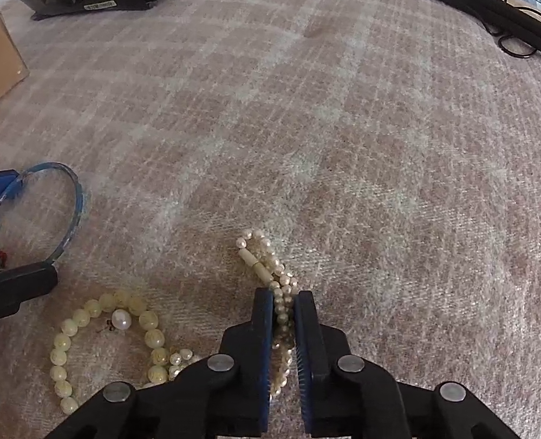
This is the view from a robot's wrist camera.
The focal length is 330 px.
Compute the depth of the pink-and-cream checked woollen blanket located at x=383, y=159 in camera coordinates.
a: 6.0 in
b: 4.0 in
a
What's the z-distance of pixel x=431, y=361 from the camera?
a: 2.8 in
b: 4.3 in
b
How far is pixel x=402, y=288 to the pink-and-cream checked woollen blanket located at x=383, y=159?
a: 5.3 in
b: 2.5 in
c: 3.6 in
b
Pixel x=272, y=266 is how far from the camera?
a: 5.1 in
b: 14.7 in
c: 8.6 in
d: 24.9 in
a
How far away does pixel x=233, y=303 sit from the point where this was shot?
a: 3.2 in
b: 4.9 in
b
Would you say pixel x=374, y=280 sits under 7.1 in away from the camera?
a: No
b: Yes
b
